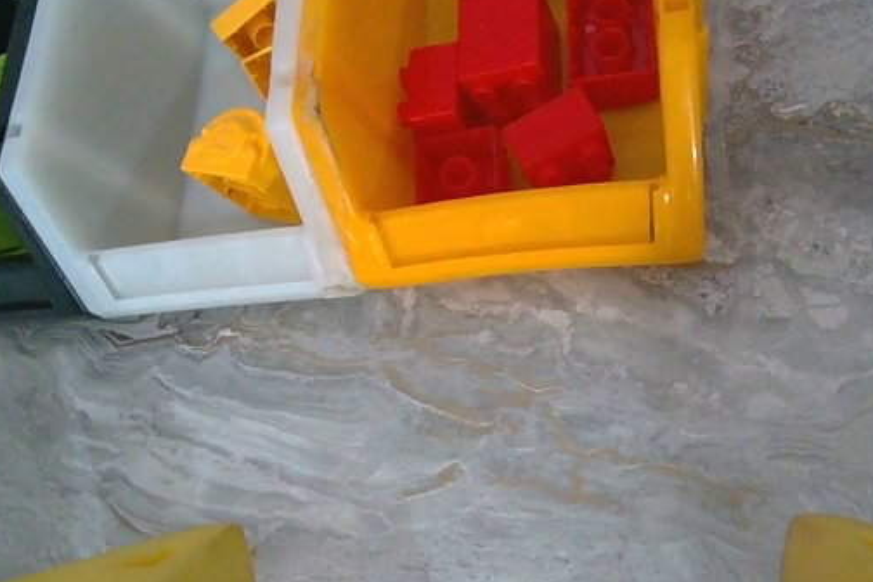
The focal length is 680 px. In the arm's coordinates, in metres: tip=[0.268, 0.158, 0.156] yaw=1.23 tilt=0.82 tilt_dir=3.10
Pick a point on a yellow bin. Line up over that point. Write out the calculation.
Yellow bin: pixel (525, 227)
Spot straight below the gripper: (647, 538)
Offset right in the image ≈ -0.026 m
Offset up in the image ≈ 0.096 m
Image right, in the arm's axes = (cos(yaw), sin(yaw)) = (cos(1.23), sin(1.23)) = (0.334, 0.942)
Image up, in the arm's axes = (-sin(yaw), cos(yaw)) = (-0.942, 0.334)
Move = offset right * image right + offset up * image up = -0.026 * (0.334, 0.942) + 0.096 * (-0.942, 0.334) = (-0.099, 0.008) m
Target = tip + move = (0.268, 0.158) + (-0.099, 0.008) = (0.169, 0.166) m
Distance to move = sqrt((-0.099)^2 + 0.008^2) = 0.099 m
Lined up before moving (within 0.02 m)? 0.099 >= 0.02, so no
